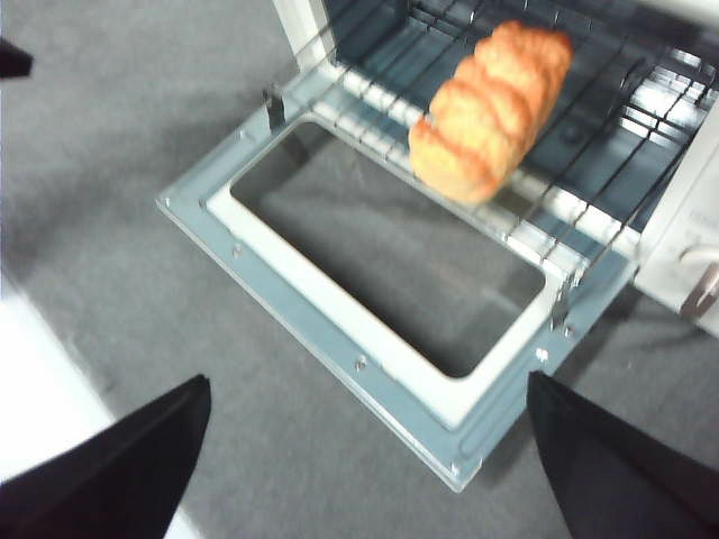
Q1. whether the surface at column 372, row 233 is farther from the viewer than the surface at column 636, row 467
True or false?
A1. True

Q2. Tell me how far it is between the surface at column 636, row 467 and the surface at column 372, row 233. Report lengths in mm.
A2. Around 315 millimetres, point to point.

Q3. Distance from camera: which is greater, the surface at column 189, row 344 or the surface at column 583, row 211?
A3. The farther one is the surface at column 189, row 344.

